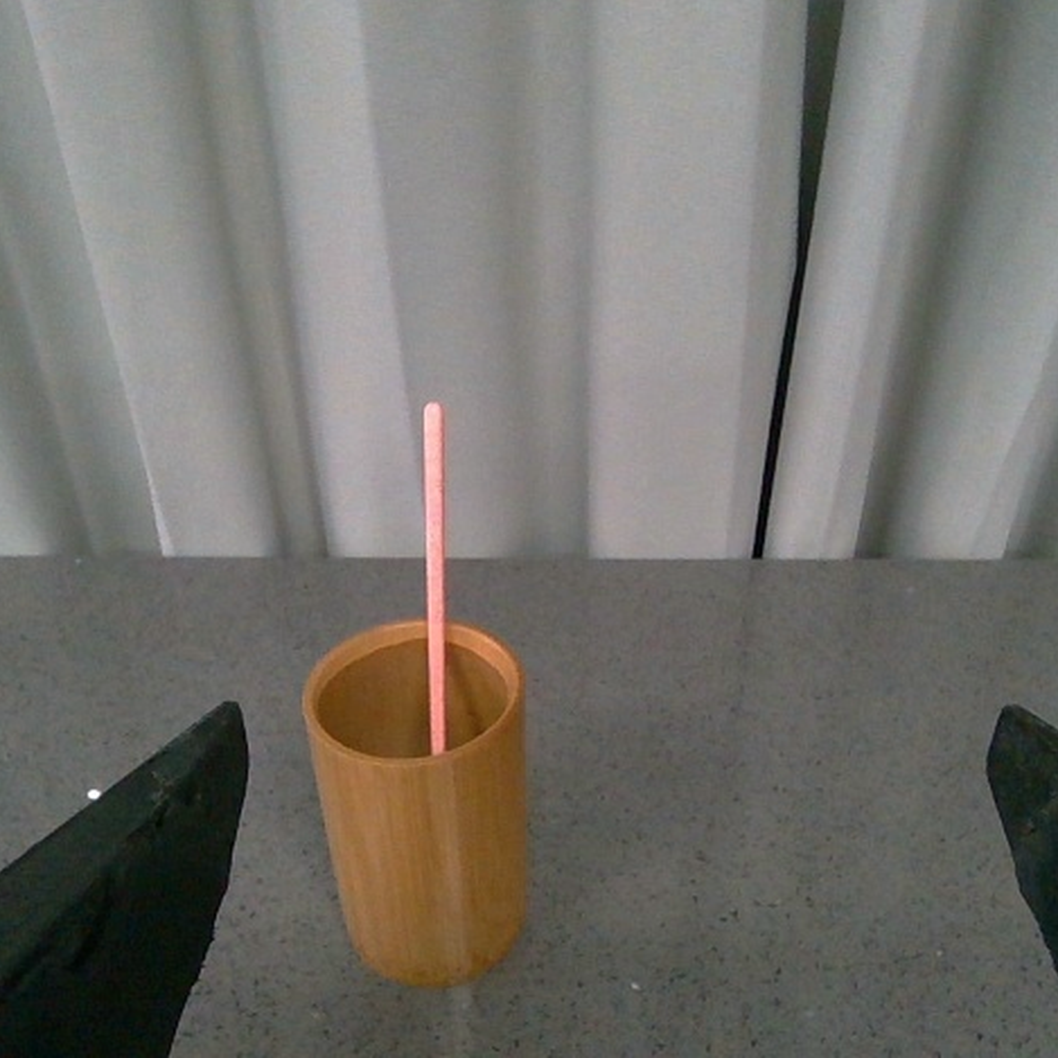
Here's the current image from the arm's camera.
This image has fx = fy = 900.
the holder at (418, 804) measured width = 8 centimeters.
